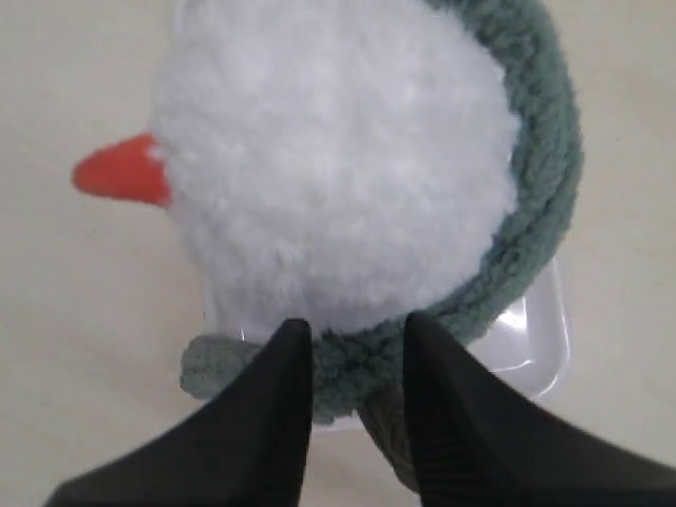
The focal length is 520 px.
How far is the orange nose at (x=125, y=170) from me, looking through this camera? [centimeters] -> approx. 13.2 cm
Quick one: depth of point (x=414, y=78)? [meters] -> approx. 0.110 m
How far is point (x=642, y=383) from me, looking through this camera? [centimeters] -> approx. 29.6 cm
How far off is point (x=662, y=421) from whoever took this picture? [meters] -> approx. 0.295 m
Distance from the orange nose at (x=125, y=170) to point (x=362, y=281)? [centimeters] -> approx. 6.7 cm
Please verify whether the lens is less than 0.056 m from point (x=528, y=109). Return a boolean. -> false
